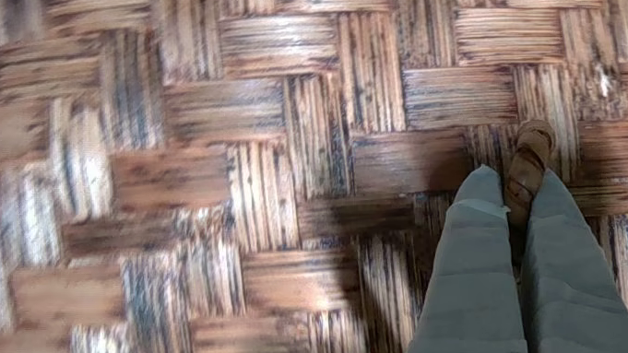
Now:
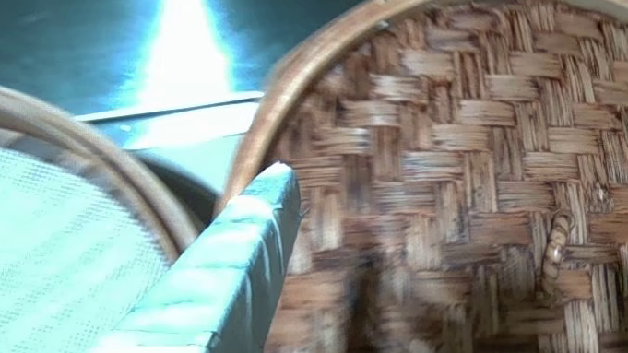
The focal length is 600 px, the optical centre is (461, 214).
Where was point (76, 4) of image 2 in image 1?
out of view
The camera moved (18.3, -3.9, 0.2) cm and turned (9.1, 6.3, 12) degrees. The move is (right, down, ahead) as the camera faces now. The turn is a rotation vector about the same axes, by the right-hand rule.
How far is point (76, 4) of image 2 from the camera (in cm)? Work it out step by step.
In image 1: out of view, so can't triangulate
Depth ≈ 38.5 cm
